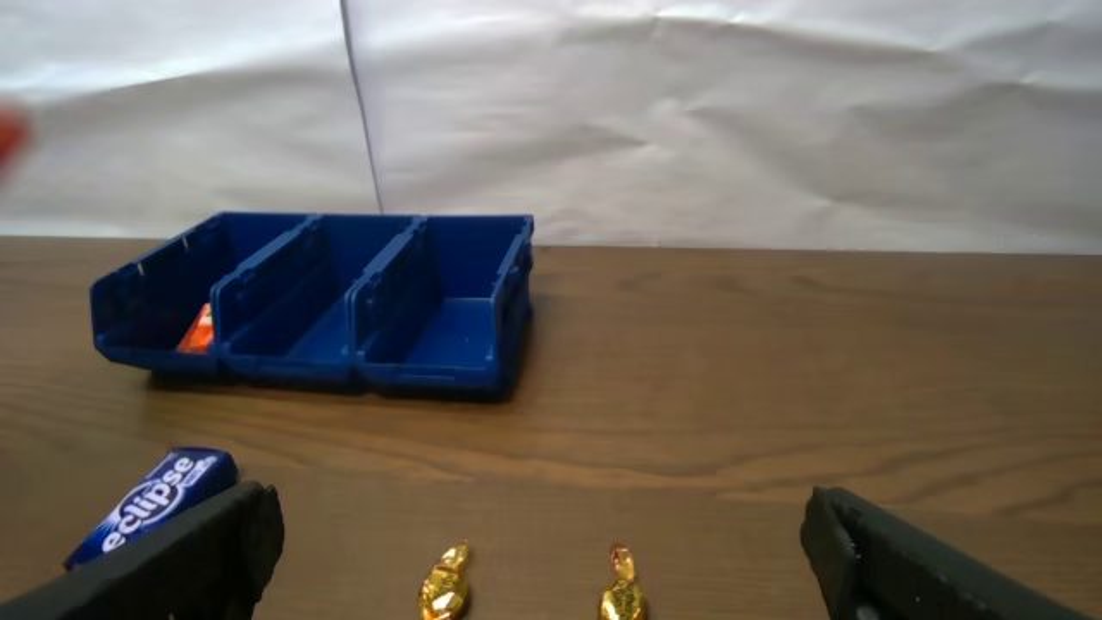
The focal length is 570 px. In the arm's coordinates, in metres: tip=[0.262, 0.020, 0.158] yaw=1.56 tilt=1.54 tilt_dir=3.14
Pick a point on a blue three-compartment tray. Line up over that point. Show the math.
Blue three-compartment tray: pixel (376, 302)
Going straight down, the gripper lands: below the image
Offset right in the image ~ -0.128 m
Offset up in the image ~ 0.263 m
Image right, in the arm's axes = (cos(yaw), sin(yaw)) = (cos(1.56), sin(1.56)) = (0.011, 1.000)
Image up, in the arm's axes = (-sin(yaw), cos(yaw)) = (-1.000, 0.011)
Move = offset right * image right + offset up * image up = -0.128 * (0.011, 1.000) + 0.263 * (-1.000, 0.011) = (-0.264, -0.125) m
Target = tip + move = (0.262, 0.020) + (-0.264, -0.125) = (-0.002, -0.105) m
Length of the move = sqrt((-0.264)**2 + (-0.125)**2) = 0.292 m
Lined up already (within 0.02 m)? 0.292 >= 0.02, so no
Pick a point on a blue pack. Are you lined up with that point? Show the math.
Blue pack: pixel (193, 474)
Going straight down, the gripper lands: below the image
Offset right in the image ~ -0.202 m
Offset up in the image ~ 0.143 m
Image right, in the arm's axes = (cos(yaw), sin(yaw)) = (cos(1.56), sin(1.56)) = (0.011, 1.000)
Image up, in the arm's axes = (-sin(yaw), cos(yaw)) = (-1.000, 0.011)
Move = offset right * image right + offset up * image up = -0.202 * (0.011, 1.000) + 0.143 * (-1.000, 0.011) = (-0.145, -0.200) m
Target = tip + move = (0.262, 0.020) + (-0.145, -0.200) = (0.117, -0.180) m
Length of the move = sqrt((-0.145)**2 + (-0.200)**2) = 0.247 m
Lined up (within 0.02 m)? 0.247 >= 0.02, so no
